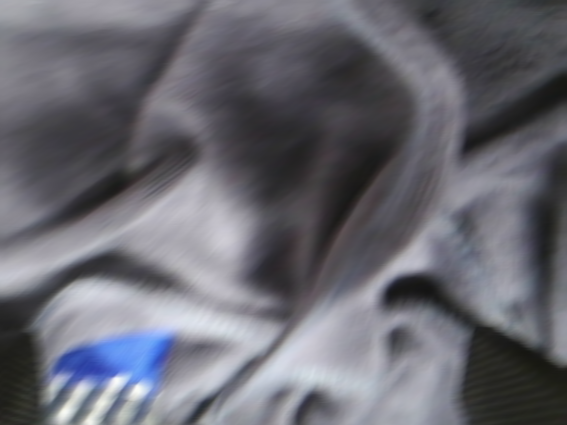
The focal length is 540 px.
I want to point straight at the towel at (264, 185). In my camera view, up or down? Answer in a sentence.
It's up.

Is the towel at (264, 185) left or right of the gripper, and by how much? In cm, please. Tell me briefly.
Probably 0.5 centimetres to the right.

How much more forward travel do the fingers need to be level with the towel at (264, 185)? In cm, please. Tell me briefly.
Roughly 6.1 centimetres ahead of the tips.

